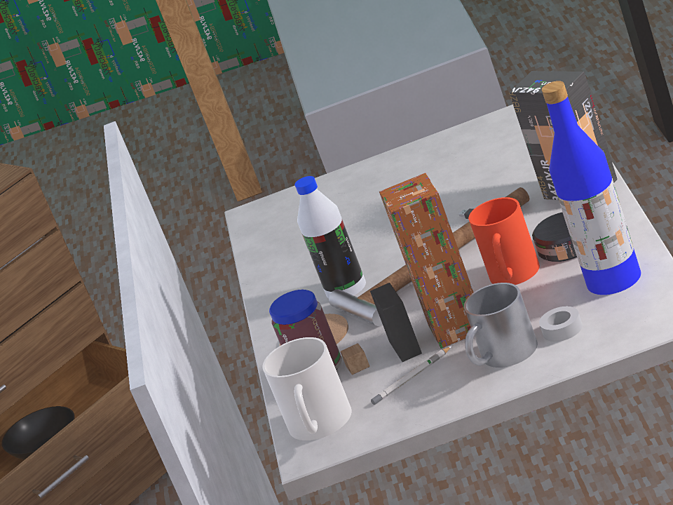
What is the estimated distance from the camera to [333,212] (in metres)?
3.040

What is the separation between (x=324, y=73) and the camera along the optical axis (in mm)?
5241

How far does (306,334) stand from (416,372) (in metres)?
0.159

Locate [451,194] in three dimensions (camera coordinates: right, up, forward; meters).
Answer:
(0.176, 0.089, 3.260)

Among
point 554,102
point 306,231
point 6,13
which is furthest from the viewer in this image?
point 6,13

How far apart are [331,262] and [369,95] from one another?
2.047m

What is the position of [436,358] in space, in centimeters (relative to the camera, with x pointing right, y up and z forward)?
(13.4, -14.2, 285.5)

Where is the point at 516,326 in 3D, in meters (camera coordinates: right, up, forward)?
(0.234, -0.096, 2.768)

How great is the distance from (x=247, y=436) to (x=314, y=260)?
0.648m

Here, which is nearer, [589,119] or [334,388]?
[334,388]

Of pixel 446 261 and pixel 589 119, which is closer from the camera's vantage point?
pixel 446 261

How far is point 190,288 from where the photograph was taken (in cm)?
527.9

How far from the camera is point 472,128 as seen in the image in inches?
135.14

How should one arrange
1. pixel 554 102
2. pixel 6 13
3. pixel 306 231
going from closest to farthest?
pixel 554 102 → pixel 306 231 → pixel 6 13

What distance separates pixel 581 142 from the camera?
2.771 meters

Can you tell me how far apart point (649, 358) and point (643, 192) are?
2.254 metres

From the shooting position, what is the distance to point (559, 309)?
2831 millimetres

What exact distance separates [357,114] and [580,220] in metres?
2.312

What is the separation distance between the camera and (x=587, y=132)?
3059mm

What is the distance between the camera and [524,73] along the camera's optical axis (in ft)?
18.724

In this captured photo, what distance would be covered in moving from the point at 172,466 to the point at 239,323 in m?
2.359

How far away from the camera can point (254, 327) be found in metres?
3.105

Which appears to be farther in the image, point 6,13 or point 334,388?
point 6,13
